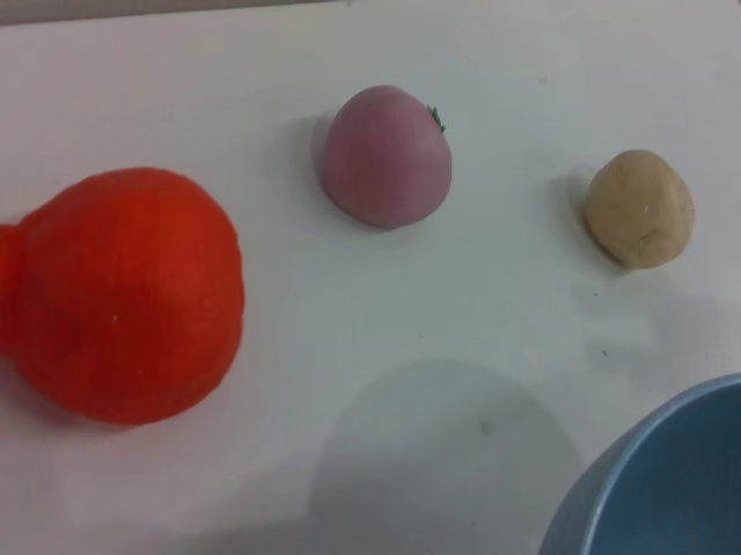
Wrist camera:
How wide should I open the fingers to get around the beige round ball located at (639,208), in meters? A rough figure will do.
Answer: 0.06m.
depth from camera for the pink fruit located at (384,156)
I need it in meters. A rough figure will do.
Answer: 0.30m.
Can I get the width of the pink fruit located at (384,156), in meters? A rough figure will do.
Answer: 0.06m.
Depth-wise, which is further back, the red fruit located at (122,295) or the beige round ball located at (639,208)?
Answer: The beige round ball.
